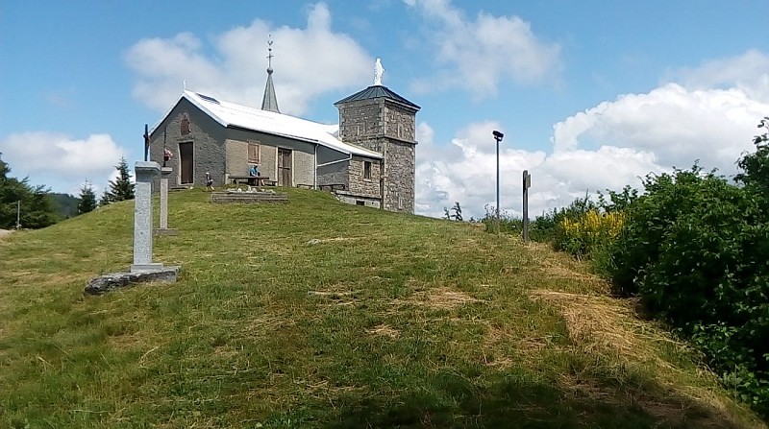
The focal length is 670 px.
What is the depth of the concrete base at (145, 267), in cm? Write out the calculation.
Edges: (130, 268), (164, 266)
Physical size: about 38.9 cm
Size in pixels = sqrt((164 - 130)^2 + (268 - 266)^2) = 34 px
Distance from the camera = focal length * physical size / size in pixels = 670 * 38.9 / 34 = 766.6 cm
